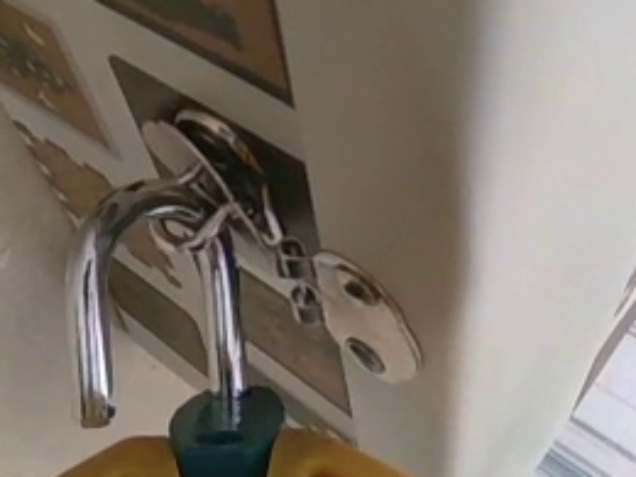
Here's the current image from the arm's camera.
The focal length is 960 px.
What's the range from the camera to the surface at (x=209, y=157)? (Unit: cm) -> approximately 8.8 cm
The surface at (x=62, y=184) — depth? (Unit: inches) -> approximately 6.0 in
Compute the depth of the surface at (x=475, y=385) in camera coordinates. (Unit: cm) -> approximately 10.2 cm
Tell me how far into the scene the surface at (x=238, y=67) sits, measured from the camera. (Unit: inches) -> approximately 2.9 in
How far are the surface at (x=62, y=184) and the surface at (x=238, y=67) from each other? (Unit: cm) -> approximately 8.4 cm
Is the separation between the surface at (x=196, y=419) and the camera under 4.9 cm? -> no
